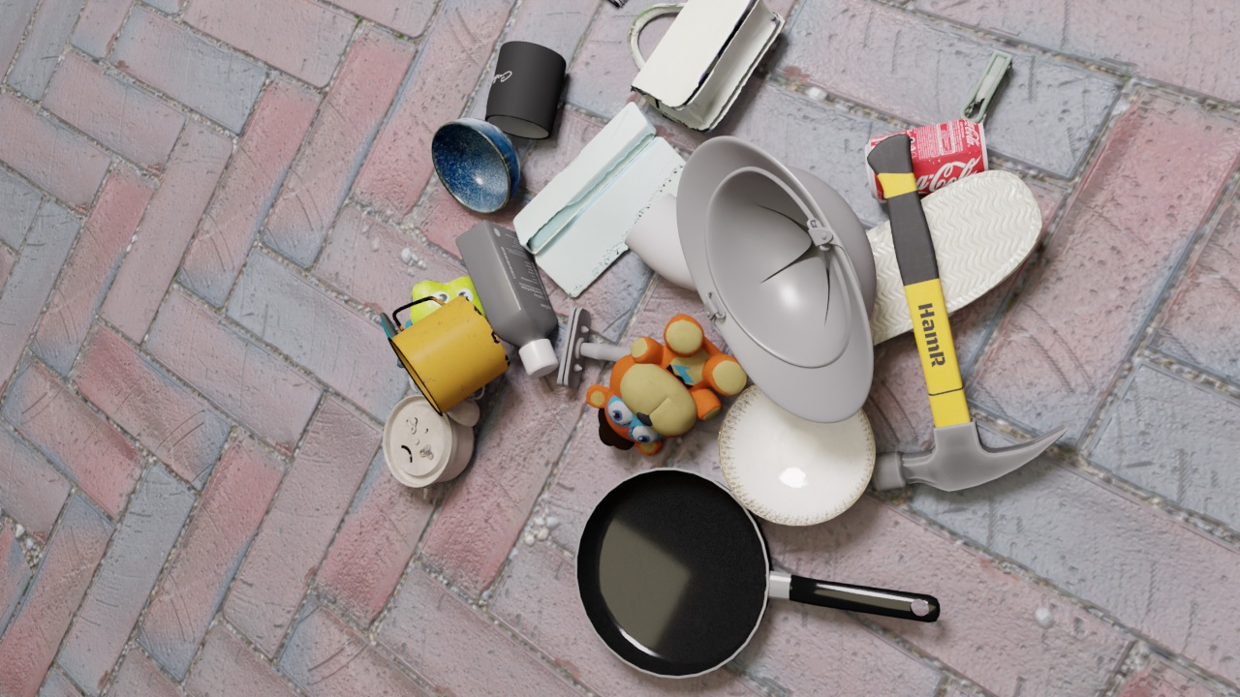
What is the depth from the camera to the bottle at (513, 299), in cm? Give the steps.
Edges: (482, 221), (546, 375)
True size across the line of sight: about 18.5 cm
Size in pixels = sqrt((546 - 482)^2 + (375 - 221)^2) = 167 px
Focal length: about 890 px
Depth = focal length * true size / size in pixels = 890 * 18.5 / 167 = 98.6 cm
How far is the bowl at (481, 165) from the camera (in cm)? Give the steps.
Edges: (476, 118), (476, 212)
True size across the line of sight: about 10.9 cm
Size in pixels = 212 - 118 = 94 px
Depth = focal length * true size / size in pixels = 890 * 10.9 / 94 = 103.2 cm
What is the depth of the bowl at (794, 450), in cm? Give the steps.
Edges: (718, 456), (875, 456)
True size across the line of sight: about 15.1 cm
Size in pixels = 875 - 718 = 157 px
Depth = focal length * true size / size in pixels = 890 * 15.1 / 157 = 85.6 cm
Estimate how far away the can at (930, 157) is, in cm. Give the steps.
Edges: (867, 172), (986, 147)
True size across the line of sight: about 11.5 cm
Size in pixels = sqrt((986 - 867)^2 + (172 - 147)^2) = 122 px
Depth = focal length * true size / size in pixels = 890 * 11.5 / 122 = 83.9 cm
